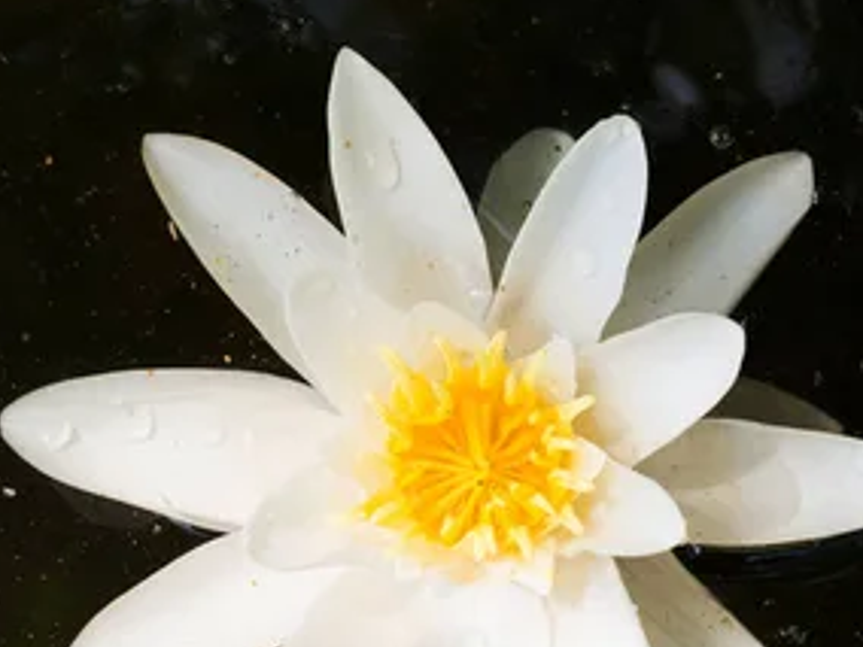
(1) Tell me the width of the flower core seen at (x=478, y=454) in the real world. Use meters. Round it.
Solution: 0.03
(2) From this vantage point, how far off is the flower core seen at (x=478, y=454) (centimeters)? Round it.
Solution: 27
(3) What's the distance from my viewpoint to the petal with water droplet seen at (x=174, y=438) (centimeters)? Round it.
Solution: 28
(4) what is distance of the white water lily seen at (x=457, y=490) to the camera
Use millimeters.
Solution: 268
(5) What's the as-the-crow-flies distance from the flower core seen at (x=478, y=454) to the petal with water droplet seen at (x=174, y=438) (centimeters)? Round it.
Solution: 4
